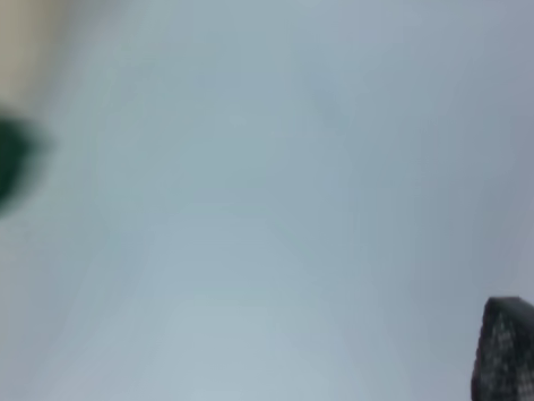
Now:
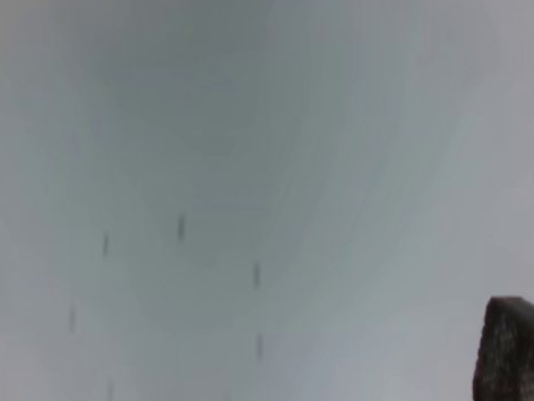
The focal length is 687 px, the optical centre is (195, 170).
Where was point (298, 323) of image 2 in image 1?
out of view
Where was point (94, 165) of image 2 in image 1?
out of view
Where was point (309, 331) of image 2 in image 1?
out of view
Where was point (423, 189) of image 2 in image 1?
out of view
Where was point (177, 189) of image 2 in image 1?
out of view
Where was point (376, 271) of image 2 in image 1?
out of view
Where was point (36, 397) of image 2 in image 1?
out of view
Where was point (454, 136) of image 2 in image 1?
out of view
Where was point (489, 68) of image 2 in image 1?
out of view
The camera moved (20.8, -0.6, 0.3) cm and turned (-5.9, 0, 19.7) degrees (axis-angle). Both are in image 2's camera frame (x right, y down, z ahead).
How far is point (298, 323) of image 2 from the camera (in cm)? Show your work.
Same point in image 1: out of view, so can't triangulate
Depth by eye ≈ 27.0 cm
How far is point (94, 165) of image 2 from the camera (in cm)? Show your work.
Same point in image 1: out of view, so can't triangulate
Depth by eye ≈ 25.9 cm
